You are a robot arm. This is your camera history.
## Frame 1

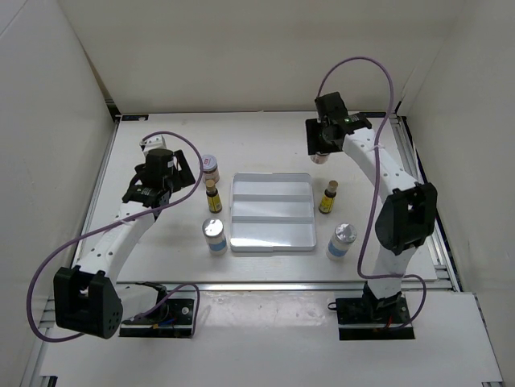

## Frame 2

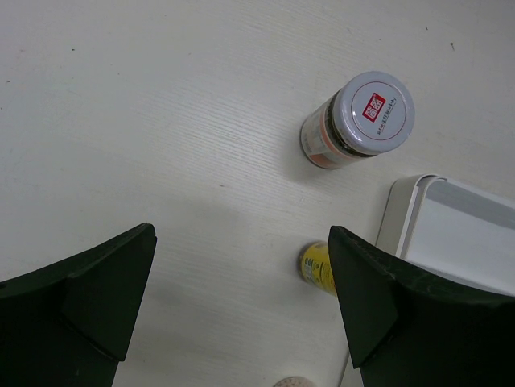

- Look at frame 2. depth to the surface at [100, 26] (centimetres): 29.5
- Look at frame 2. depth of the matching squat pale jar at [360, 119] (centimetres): 22.8
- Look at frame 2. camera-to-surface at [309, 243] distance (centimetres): 31.6
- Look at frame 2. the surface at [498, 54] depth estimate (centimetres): 36.3
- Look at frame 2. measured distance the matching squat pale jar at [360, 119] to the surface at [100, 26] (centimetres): 25.4
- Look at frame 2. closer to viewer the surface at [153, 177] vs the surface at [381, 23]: surface at [153, 177]
